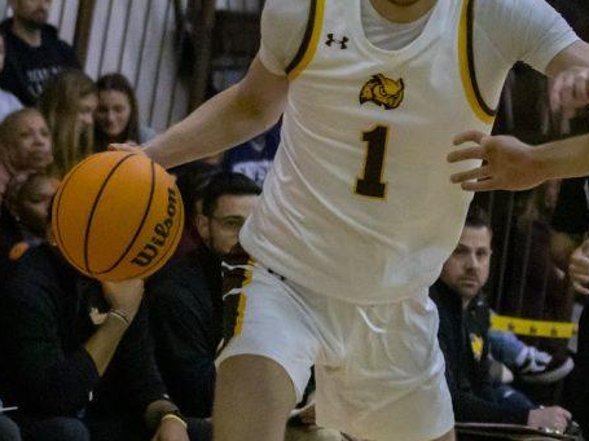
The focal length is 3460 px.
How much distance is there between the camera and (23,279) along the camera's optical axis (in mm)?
11877

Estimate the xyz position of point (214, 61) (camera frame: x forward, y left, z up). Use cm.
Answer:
(1969, 45, 90)

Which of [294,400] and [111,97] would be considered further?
[111,97]

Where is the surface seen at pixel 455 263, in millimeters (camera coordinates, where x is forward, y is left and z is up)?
(13184, -611, -162)

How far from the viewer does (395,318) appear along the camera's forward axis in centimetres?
771

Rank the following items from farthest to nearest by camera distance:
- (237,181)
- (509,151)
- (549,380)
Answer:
(549,380) > (237,181) > (509,151)

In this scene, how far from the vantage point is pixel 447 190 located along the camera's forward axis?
7681mm

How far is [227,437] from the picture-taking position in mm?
7310

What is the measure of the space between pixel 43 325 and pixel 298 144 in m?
4.12

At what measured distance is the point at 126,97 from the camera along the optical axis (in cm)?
1574

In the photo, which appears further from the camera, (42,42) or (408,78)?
(42,42)

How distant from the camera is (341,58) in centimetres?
766

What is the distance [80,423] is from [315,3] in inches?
156

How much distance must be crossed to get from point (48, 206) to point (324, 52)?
16.5ft

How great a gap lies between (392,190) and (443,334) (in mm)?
5745

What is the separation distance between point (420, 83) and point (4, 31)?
9.82 m

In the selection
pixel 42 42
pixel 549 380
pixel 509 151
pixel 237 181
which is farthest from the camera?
pixel 42 42

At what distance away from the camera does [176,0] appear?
64.5 feet

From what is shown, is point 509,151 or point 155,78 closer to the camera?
point 509,151

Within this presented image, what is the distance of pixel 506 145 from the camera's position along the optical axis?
7158mm

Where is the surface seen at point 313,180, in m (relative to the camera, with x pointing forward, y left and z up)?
(7.71, -0.04, 0.09)

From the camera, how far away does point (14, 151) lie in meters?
14.1

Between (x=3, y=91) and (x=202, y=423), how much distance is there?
5.06 m
